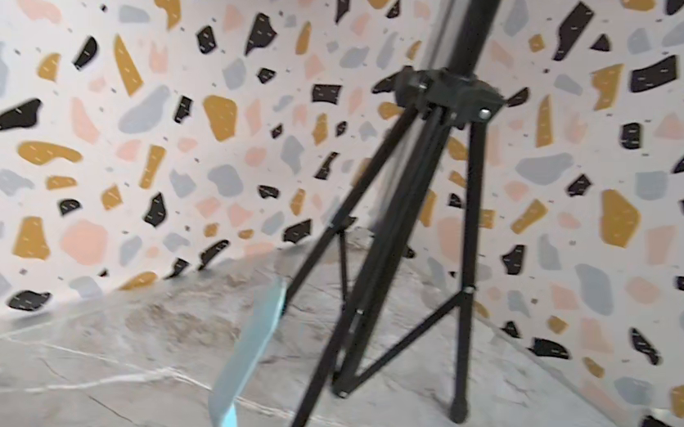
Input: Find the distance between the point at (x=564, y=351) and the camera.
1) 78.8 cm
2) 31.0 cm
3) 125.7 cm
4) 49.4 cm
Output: 1)
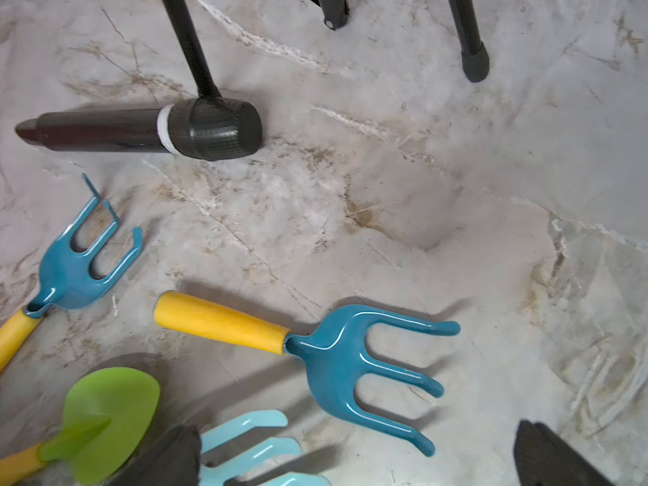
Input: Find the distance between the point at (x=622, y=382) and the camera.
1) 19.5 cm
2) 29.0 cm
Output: 1)
